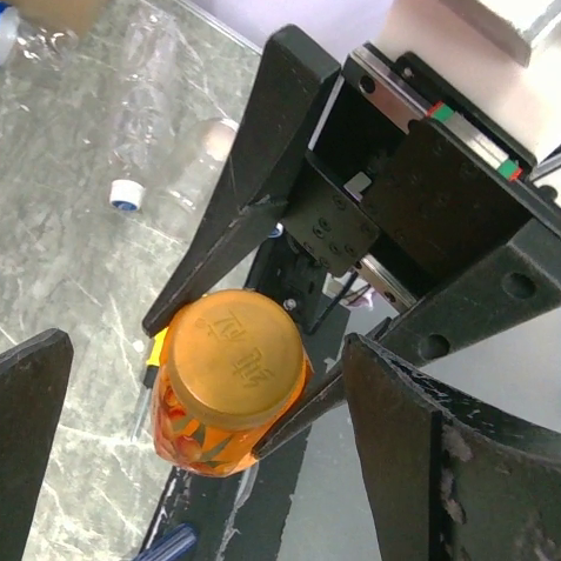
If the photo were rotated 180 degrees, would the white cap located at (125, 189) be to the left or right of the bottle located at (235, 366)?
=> right
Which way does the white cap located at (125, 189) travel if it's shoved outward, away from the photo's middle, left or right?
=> left
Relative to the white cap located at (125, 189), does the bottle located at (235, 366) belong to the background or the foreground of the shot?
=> the foreground
